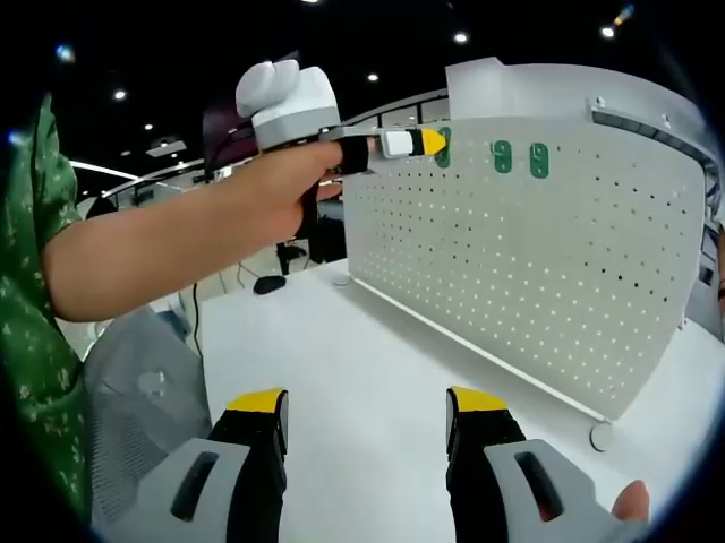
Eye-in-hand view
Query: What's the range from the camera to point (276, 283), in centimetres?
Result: about 64.5 cm
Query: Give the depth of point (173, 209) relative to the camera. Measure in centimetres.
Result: about 11.4 cm
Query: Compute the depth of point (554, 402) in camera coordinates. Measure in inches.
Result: about 9.5 in
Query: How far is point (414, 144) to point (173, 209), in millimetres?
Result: about 197 mm
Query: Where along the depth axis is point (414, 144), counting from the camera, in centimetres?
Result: about 18.5 cm
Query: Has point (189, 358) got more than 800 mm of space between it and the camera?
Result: no
